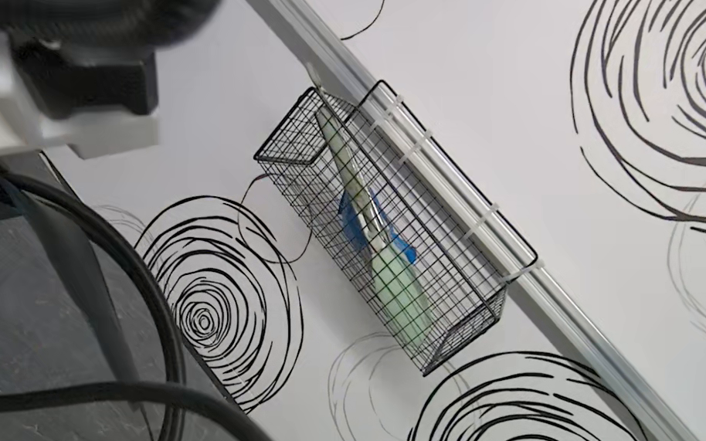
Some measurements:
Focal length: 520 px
- the depth at the surface at (165,205), in centimeters? Just the number.
= 78.8
- How far is the surface at (456,72) from where the picture was taken, in centimeters? Just the number.
= 64.3
- Along the viewing direction, how far away is the surface at (425,31), in centimeters? Just the number.
= 65.4
- Guess how far the surface at (216,326) is from the lens. Give it in centimeters. Just the number.
= 76.3
- is the surface at (6,317) closer than 80 cm to the camera
(Y/N)
= Y
- How far off is the surface at (351,347) from whoever took this picture, in centimeters? Just the number.
= 70.4
- Let me know whether the surface at (633,187) is farther from the camera than 42 cm. (Y/N)
= Y
